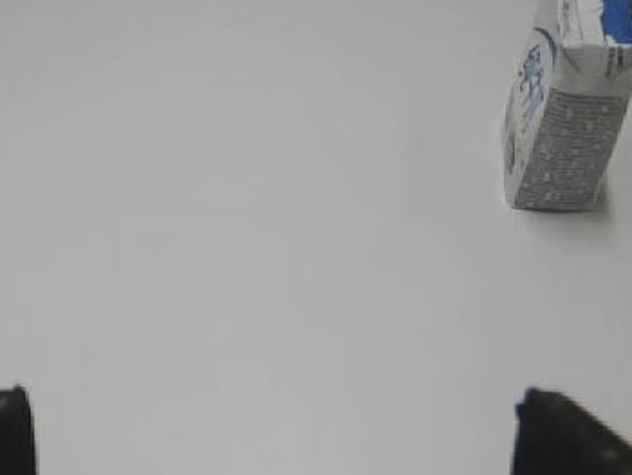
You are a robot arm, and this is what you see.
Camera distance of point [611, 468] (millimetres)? 97 mm
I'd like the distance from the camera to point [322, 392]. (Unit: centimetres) 38.6 cm
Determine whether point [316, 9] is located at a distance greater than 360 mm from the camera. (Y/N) Y
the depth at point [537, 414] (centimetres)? 11.1 cm
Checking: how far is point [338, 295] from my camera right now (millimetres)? 421 mm
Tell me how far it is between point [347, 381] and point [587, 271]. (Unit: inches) 5.2 in
